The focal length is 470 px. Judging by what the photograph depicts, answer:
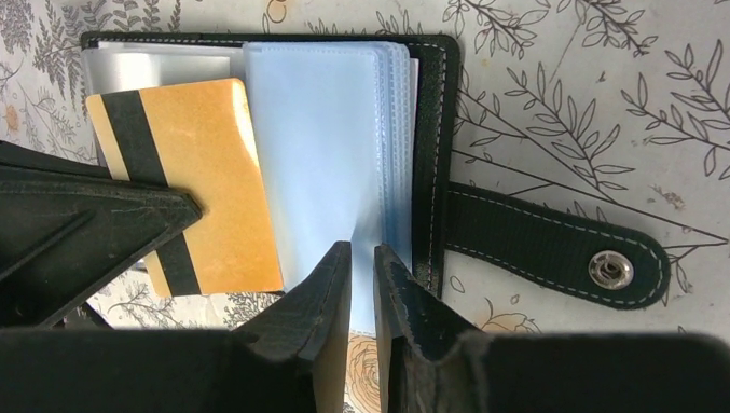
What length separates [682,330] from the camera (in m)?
0.11

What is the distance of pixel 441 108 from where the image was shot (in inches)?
5.02

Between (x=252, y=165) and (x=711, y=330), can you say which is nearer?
(x=711, y=330)

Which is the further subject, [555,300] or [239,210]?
[239,210]

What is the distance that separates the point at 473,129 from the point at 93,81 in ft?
0.46

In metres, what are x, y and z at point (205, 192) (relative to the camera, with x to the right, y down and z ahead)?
(-0.059, -0.005, 0.171)

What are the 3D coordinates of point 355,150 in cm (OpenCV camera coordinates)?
(-0.3, -1.7, 14.2)

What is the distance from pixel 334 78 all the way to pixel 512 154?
0.06 m

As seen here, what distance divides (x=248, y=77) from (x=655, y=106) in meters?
0.12

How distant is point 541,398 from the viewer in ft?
0.10

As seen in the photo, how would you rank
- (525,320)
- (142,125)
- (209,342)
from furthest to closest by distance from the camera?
(142,125)
(525,320)
(209,342)

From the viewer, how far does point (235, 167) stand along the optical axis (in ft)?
0.55

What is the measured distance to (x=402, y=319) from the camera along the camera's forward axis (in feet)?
0.28

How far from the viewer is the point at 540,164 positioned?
12.3 centimetres

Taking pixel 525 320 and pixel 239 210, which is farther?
pixel 239 210

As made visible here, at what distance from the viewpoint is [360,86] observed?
0.437 ft

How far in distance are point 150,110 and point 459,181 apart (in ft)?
0.34

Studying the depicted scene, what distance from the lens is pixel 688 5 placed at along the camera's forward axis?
9.8 cm

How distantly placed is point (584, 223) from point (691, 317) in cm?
3.3

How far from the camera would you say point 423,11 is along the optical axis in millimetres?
132

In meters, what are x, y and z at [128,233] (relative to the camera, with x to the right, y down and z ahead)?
(-0.086, 0.010, 0.170)

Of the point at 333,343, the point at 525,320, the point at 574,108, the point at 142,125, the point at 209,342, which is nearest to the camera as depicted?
the point at 209,342
